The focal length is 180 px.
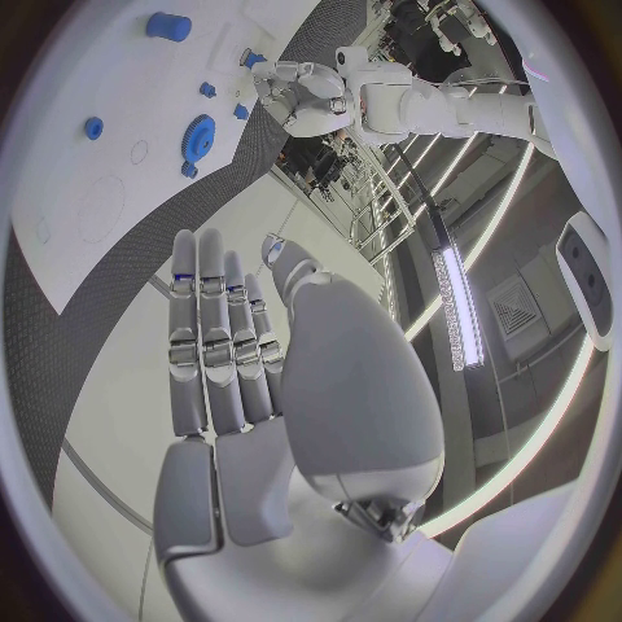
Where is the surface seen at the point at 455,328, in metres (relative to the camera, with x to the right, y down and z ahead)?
(0.518, 0.048, 0.471)

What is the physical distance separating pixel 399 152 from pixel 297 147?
153.3cm

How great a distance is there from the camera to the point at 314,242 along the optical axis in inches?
51.70

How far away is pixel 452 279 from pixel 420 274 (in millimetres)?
2314

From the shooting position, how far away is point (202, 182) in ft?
0.950

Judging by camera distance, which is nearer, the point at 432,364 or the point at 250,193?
the point at 250,193

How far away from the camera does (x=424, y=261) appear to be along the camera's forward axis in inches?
93.13

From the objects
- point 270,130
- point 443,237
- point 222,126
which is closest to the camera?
point 222,126

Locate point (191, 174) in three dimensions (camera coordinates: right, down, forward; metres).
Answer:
(-0.174, -0.168, 0.205)

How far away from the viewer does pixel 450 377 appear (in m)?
1.665

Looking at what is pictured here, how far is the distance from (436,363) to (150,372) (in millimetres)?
2969

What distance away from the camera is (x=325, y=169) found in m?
1.737

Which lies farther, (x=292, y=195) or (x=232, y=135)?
(x=292, y=195)

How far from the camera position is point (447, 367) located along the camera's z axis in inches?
68.09

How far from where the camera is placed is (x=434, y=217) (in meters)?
0.569

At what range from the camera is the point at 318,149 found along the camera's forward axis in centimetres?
158.6

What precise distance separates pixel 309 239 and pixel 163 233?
1146 mm

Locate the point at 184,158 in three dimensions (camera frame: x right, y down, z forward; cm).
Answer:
(-18.0, -18.3, 18.8)

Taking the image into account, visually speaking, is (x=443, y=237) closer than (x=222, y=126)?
No

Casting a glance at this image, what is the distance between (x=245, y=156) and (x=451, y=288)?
29.54 inches

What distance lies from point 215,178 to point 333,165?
185.8cm

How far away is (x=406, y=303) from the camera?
2.499 meters

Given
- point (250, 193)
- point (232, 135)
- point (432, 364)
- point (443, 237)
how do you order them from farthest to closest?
point (432, 364)
point (250, 193)
point (443, 237)
point (232, 135)
